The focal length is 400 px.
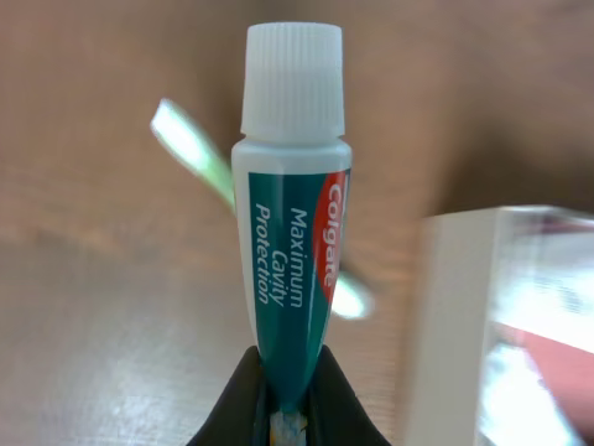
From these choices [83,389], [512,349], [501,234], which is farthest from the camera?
[512,349]

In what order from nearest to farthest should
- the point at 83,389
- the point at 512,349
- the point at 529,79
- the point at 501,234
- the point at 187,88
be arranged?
the point at 501,234
the point at 83,389
the point at 187,88
the point at 512,349
the point at 529,79

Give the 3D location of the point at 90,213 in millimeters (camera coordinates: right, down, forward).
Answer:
(-142, -6, 269)

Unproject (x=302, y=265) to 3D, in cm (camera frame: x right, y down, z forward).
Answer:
(0.1, 0.7, 6.8)

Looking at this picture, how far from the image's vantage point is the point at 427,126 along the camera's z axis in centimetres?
33.2

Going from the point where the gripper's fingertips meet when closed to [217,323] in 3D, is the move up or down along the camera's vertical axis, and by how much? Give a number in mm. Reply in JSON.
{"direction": "down", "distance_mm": 38}

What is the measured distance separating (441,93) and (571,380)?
0.26m

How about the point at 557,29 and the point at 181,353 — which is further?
the point at 557,29

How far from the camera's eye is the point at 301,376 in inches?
2.88

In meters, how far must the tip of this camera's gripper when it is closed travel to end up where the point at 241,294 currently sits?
0.20

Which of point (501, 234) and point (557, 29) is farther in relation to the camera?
point (557, 29)

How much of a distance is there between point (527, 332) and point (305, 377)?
0.33 m

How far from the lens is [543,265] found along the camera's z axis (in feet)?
1.11

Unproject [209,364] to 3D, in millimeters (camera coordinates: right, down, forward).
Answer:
(-62, 100, 279)

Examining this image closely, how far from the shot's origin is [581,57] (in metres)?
0.37

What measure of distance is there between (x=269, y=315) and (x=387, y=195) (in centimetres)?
26.1

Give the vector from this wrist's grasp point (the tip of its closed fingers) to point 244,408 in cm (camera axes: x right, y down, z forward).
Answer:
(-0.3, -0.3, -2.9)

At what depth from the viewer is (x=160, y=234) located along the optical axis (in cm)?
27.8

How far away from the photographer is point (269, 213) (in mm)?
66

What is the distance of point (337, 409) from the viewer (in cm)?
6.3

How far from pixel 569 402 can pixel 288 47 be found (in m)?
0.39

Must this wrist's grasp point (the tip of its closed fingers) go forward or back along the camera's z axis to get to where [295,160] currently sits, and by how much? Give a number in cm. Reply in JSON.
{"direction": "back", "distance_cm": 3.2}

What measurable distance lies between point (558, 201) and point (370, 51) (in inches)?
8.09

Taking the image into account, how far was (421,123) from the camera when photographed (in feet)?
1.08

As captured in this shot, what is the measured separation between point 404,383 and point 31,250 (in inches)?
10.90

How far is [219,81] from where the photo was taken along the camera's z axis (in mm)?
296
